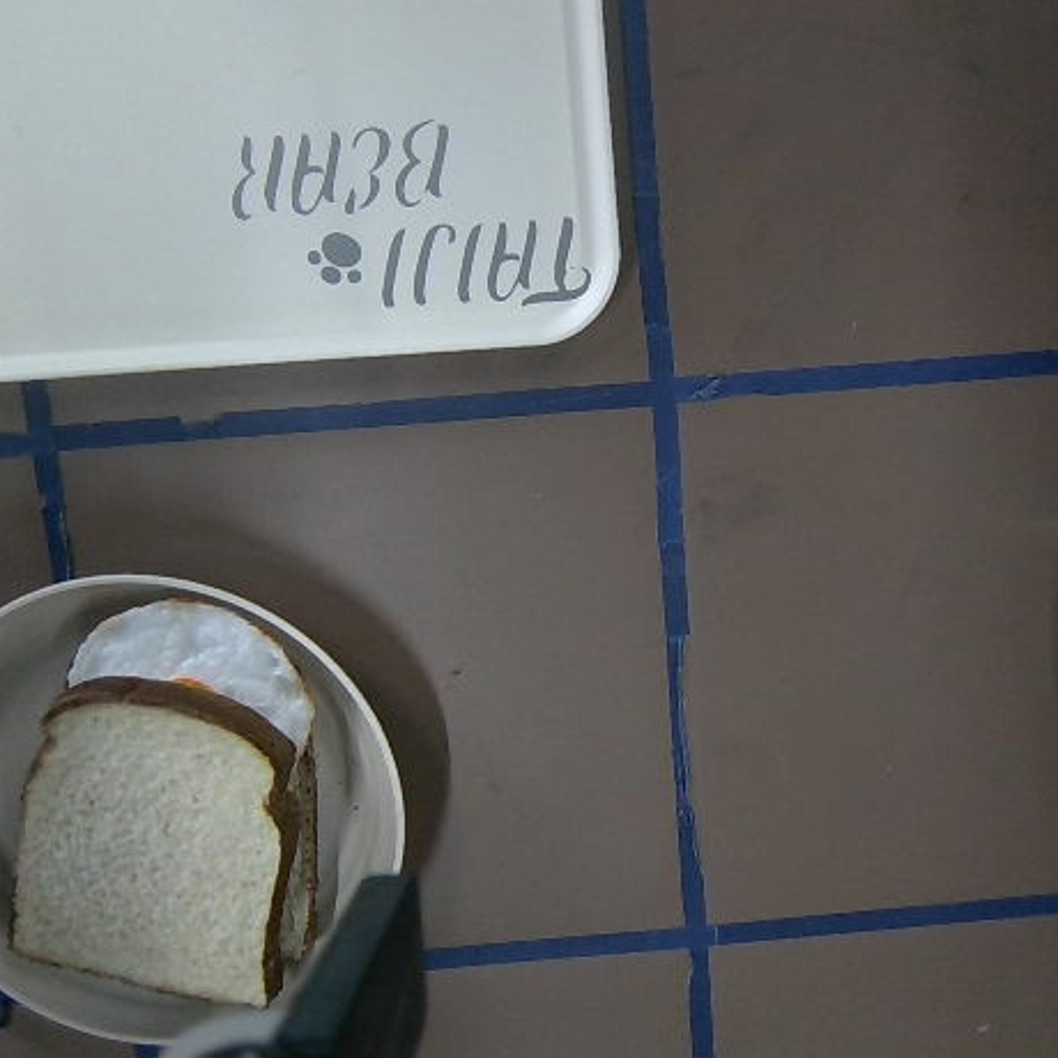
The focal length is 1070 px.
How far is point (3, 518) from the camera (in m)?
0.427
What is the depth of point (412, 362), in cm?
42.2
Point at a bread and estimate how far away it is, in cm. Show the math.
Pixel: (162, 803)
Edges: (23, 810), (308, 862)
Apparent size = √((308 − 23)² + (862 − 810)²) = 290 px
Real size ≈ 10.8 cm
Distance from the camera = focal length × real size / apparent size = 1070 × 10.8 / 290 = 39.8 cm
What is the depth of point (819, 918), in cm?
47.1
